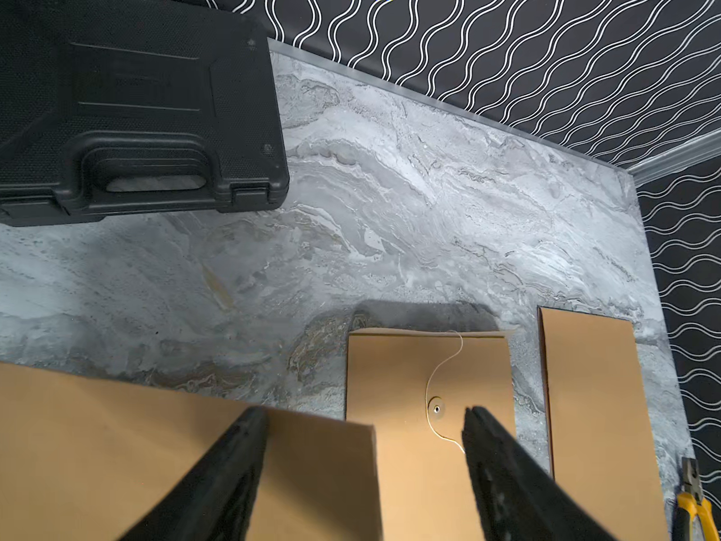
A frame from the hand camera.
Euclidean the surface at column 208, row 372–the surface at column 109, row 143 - 7.9 in
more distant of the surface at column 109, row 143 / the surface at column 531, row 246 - the surface at column 531, row 246
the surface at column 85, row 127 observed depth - 9.4 in
